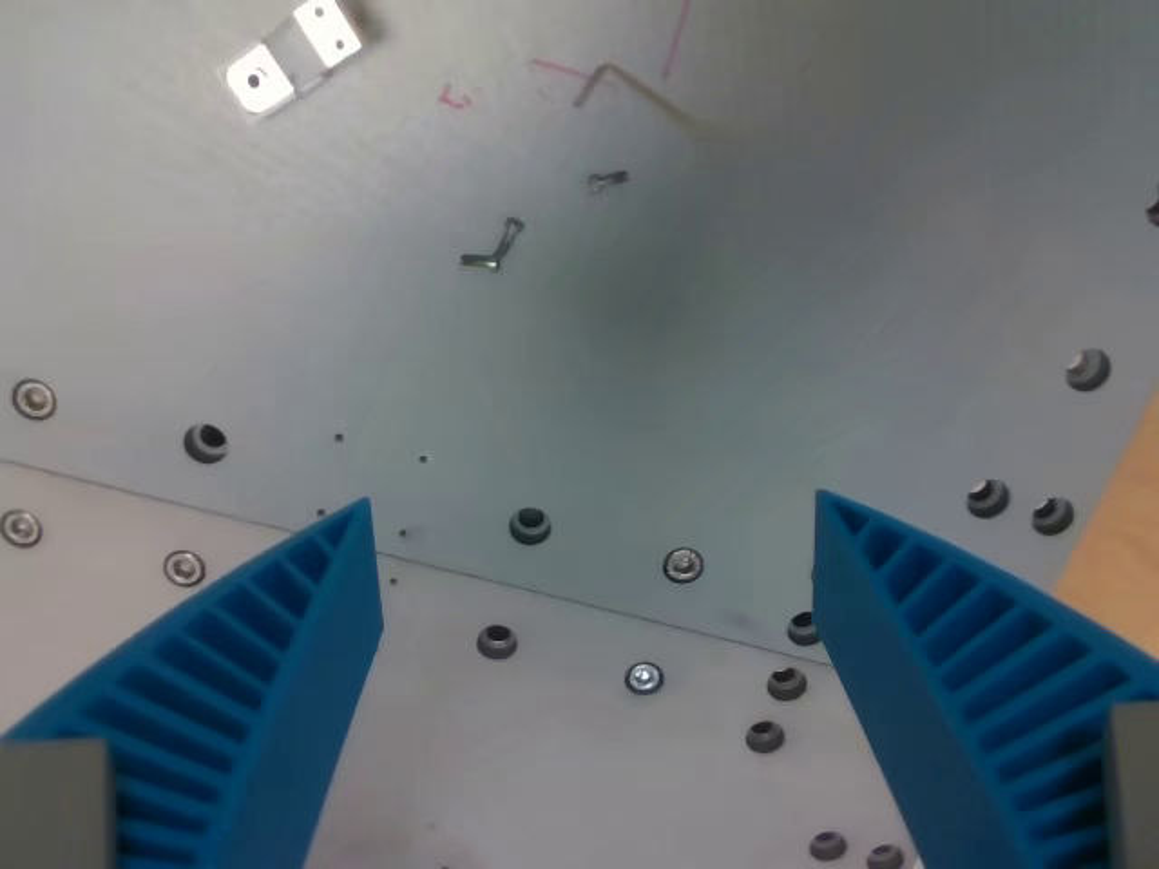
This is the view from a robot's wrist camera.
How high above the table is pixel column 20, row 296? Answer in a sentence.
Relative to the table, the height of pixel column 20, row 296 is 0 centimetres.
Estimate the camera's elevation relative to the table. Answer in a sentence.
The camera is 43 centimetres above the table.
